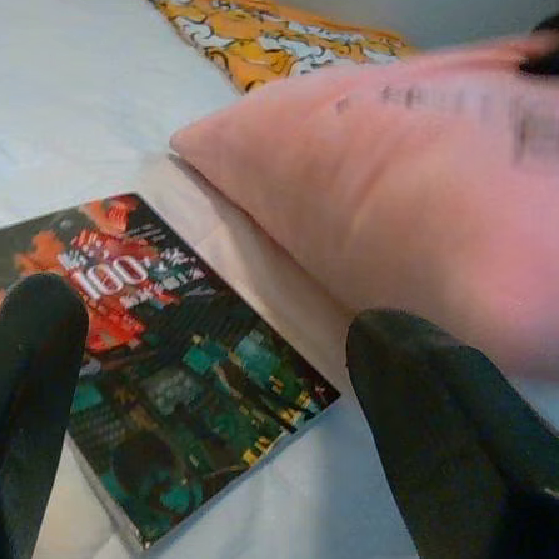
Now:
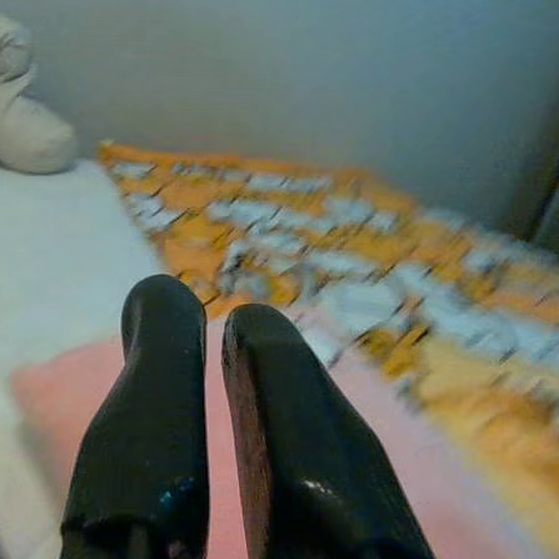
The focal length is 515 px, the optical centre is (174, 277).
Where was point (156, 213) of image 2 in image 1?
[210, 36]
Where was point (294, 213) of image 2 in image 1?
[339, 55]
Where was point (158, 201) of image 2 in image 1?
[207, 28]
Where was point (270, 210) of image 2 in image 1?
[317, 50]
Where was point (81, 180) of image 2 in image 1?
[125, 1]
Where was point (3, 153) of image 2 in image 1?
out of view
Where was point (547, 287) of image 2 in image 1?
out of view
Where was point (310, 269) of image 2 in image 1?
hidden
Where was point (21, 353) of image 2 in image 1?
[125, 121]
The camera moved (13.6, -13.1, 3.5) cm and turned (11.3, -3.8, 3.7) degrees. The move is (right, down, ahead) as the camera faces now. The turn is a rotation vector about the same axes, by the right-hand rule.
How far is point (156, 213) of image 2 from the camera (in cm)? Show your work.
In image 1: (210, 36)
Lens distortion: small
Corrected for the turn = (210, 36) rotated by (-11.3, 3.8, -3.7) degrees = (229, 147)
Disparity in x = 229 - 156 = 73 px
Pixels from centre = 229 - 174 = 55 px
Depth = (focal length * move right - pixels from centre * move ahead) / disparity = (515 * 13.6 - 55 * 3.5) / 73 = (7004 - 192.5) / 73 = 6811.5 / 73 = 93.3 cm
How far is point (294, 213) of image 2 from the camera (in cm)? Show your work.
In image 1: (339, 55)
Lens distortion: small
Corrected for the turn = (339, 55) rotated by (-11.3, 3.8, -3.7) degrees = (355, 153)
Disparity in x = 355 - 294 = 61 px
Pixels from centre = 355 - 174 = 181 px
Depth = (focal length * move right - pixels from centre * move ahead) / disparity = (515 * 13.6 - 181 * 3.5) / 61 = (7004 - 633.5) / 61 = 6370.5 / 61 = 104.4 cm
